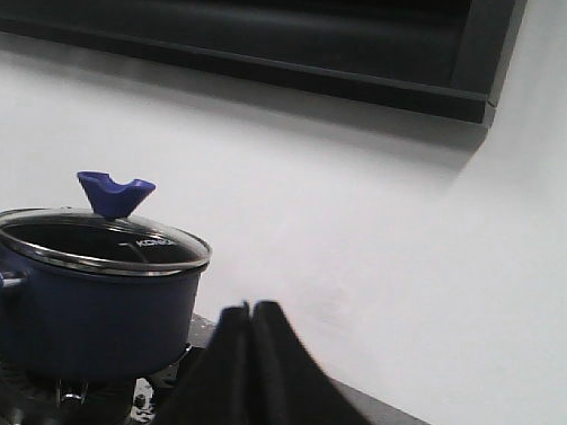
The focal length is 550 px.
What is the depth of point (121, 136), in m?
0.782
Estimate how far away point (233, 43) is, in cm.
63.2
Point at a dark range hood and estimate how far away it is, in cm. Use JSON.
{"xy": [401, 20], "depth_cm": 53.2}
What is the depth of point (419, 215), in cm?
57.4
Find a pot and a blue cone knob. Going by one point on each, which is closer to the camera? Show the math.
Pot: pixel (88, 290), depth ≈ 36.9 cm
Blue cone knob: pixel (113, 200), depth ≈ 42.2 cm
Comparison: 36.9 < 42.2
Closer: pot
